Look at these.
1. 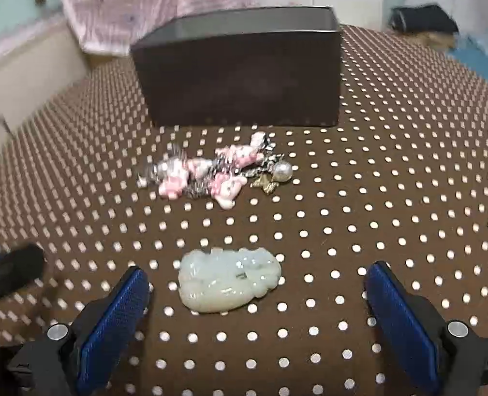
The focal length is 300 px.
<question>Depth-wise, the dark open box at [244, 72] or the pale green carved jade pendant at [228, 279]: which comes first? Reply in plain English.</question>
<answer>Weighing the dark open box at [244, 72] against the pale green carved jade pendant at [228, 279] for camera distance, the nearer is the pale green carved jade pendant.</answer>
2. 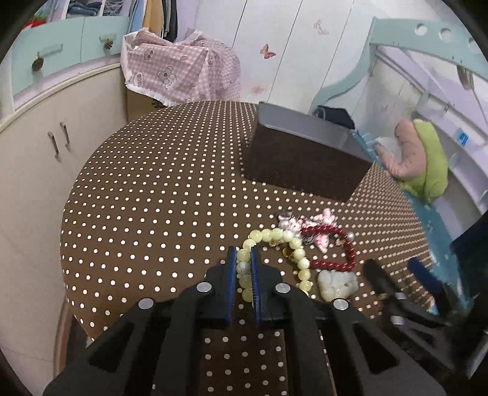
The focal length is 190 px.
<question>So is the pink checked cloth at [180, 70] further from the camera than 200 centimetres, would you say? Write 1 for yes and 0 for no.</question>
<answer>0</answer>
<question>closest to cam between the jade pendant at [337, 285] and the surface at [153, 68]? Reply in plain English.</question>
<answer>Of the jade pendant at [337, 285] and the surface at [153, 68], the shallower in depth is the jade pendant at [337, 285].</answer>
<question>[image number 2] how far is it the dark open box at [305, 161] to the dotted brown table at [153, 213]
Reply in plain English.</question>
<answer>In the real scene, the dark open box at [305, 161] and the dotted brown table at [153, 213] are separated by 16.0 centimetres, point to point.</answer>
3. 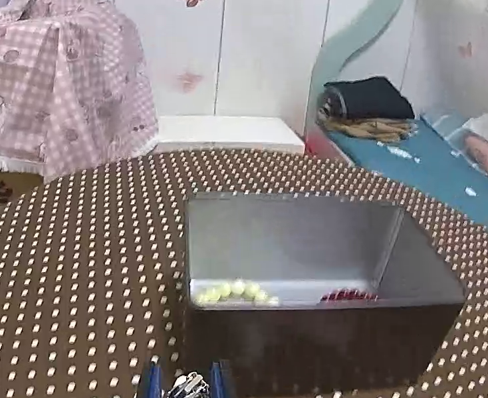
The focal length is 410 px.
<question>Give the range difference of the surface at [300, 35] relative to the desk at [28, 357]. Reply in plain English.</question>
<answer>The surface at [300, 35] sits deeper in the scene than the desk at [28, 357], by 134.5 centimetres.</answer>
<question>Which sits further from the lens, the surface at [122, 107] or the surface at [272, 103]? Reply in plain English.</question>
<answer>Out of the surface at [272, 103] and the surface at [122, 107], the one further from the camera is the surface at [272, 103].</answer>
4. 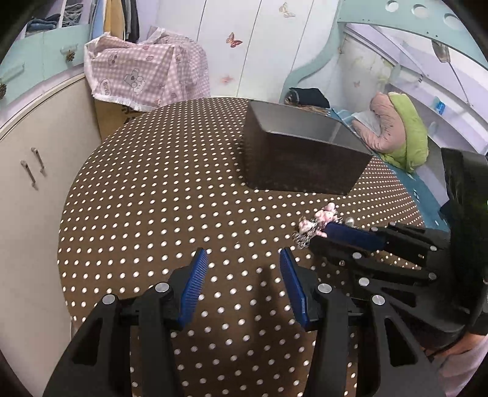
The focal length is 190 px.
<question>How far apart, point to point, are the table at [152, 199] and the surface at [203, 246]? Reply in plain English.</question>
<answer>As the crow flies, the table at [152, 199] to the surface at [203, 246] is 7.2 centimetres.</answer>
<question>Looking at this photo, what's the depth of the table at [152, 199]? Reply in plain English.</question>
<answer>Seen from the camera, the table at [152, 199] lies at a depth of 16.9 centimetres.</answer>
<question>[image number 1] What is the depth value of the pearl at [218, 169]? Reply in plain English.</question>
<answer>Seen from the camera, the pearl at [218, 169] lies at a depth of 16.6 centimetres.</answer>
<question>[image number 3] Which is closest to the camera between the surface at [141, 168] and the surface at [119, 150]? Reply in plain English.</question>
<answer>Of the surface at [141, 168] and the surface at [119, 150], the shallower in depth is the surface at [141, 168].</answer>
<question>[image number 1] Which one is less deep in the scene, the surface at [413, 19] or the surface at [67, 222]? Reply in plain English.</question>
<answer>Of the surface at [413, 19] and the surface at [67, 222], the lower depth value goes to the surface at [67, 222].</answer>
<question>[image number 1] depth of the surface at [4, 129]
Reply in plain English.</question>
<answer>Relative to the camera, the surface at [4, 129] sits at a depth of 62.3 centimetres.</answer>
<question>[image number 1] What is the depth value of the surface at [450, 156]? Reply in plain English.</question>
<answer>The distance from the camera to the surface at [450, 156] is 16.2 centimetres.</answer>
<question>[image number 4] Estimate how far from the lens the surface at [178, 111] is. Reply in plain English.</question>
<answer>Measured from the camera, the surface at [178, 111] is 31.5 centimetres away.</answer>
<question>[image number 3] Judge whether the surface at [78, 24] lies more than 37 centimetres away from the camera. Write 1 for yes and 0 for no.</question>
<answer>1</answer>
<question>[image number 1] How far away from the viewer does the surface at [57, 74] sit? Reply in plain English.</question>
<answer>The estimated depth of the surface at [57, 74] from the camera is 80.3 centimetres.</answer>
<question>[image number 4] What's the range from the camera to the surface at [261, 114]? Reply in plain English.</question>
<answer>The z-distance from the camera to the surface at [261, 114] is 22.7 centimetres.</answer>
